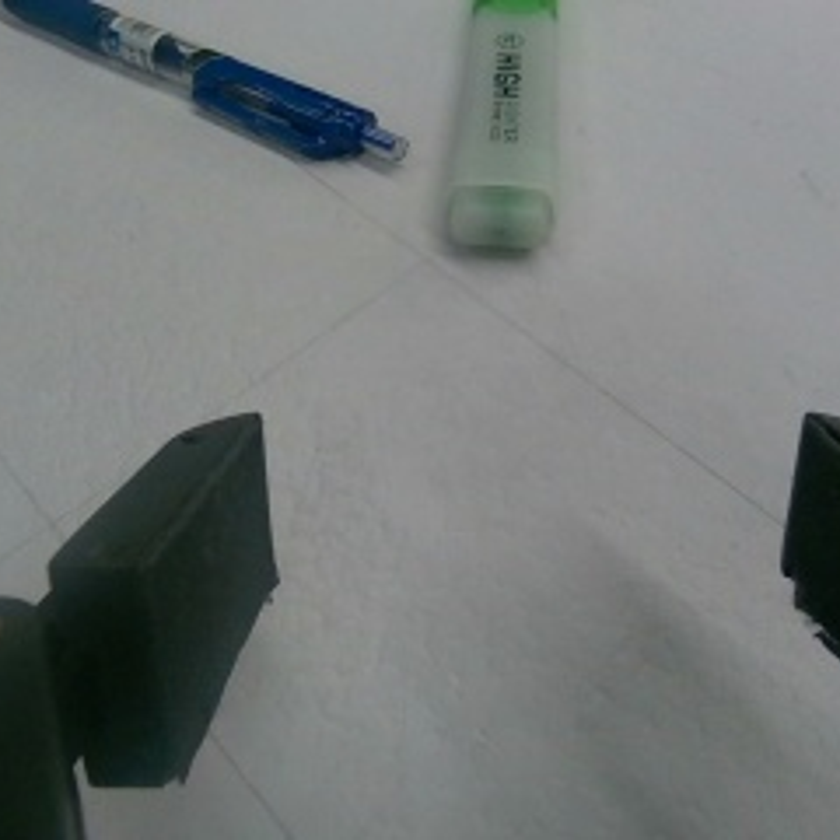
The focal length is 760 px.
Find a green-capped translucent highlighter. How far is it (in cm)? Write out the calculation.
Location: (509, 117)
Opposite edges: (457, 121), (555, 129)
Size in pixels = √((555 − 457)² + (129 − 121)²) = 98 px
True size ≈ 2.3 cm
Distance = focal length × true size / size in pixels = 760 × 2.3 / 98 = 17.8 cm
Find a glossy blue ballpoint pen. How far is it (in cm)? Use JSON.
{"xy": [211, 78], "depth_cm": 19.2}
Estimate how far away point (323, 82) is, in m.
0.21
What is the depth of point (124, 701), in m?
0.07
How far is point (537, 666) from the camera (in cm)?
12.4
